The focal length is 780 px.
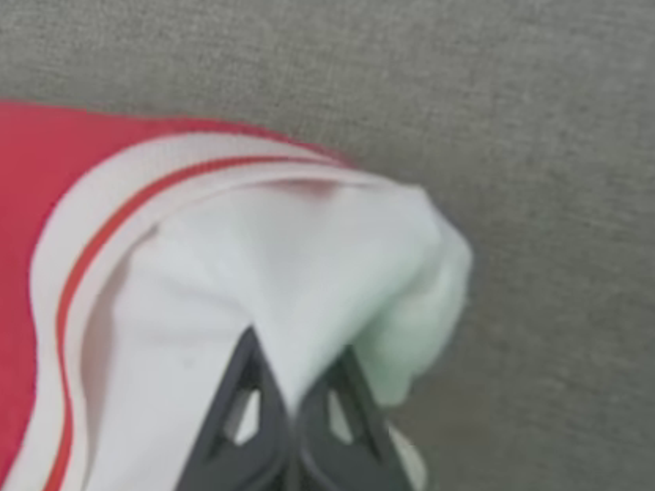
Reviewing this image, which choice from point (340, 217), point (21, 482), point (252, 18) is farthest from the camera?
point (252, 18)

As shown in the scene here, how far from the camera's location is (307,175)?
109 millimetres

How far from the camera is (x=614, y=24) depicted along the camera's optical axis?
17.5cm

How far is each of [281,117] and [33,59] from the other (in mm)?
77

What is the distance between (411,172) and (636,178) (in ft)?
0.158

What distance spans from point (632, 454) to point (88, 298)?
11.4 centimetres

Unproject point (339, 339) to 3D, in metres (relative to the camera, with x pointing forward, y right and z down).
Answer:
(0.089, 0.001, 0.011)

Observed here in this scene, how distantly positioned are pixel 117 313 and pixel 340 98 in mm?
88

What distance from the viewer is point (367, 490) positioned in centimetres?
7.3

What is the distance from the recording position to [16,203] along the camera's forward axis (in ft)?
0.486

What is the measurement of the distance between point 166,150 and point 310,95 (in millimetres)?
75

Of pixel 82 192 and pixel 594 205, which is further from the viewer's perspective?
pixel 594 205

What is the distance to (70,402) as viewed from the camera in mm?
135

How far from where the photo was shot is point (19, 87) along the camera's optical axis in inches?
8.37

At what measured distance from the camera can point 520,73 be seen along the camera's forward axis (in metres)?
0.178

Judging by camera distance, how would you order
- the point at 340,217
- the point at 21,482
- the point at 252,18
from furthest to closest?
the point at 252,18 > the point at 21,482 > the point at 340,217

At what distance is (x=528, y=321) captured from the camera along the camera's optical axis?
6.64 inches

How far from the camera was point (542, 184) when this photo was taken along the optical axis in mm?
172

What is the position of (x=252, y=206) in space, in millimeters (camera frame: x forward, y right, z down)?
(104, -11, -5)

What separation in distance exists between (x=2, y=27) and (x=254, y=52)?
0.079 meters

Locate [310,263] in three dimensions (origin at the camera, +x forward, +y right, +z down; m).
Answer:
(0.094, -0.002, 0.002)

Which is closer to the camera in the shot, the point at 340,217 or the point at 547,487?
the point at 340,217

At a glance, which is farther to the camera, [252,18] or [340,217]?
[252,18]
